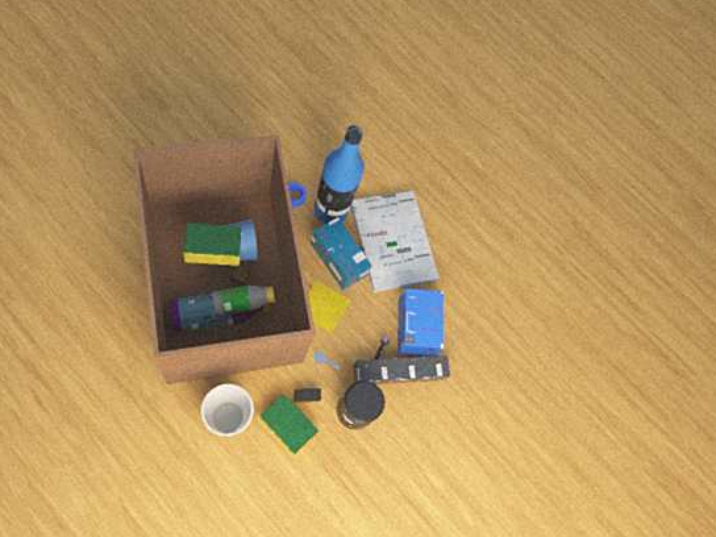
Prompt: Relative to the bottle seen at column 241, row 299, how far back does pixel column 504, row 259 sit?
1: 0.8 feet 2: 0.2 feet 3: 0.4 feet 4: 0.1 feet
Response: 1

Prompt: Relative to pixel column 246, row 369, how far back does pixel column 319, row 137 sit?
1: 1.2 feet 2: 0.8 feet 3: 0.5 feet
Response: 2

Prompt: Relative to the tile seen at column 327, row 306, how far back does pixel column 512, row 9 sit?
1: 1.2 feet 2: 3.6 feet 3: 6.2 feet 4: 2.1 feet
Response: 1

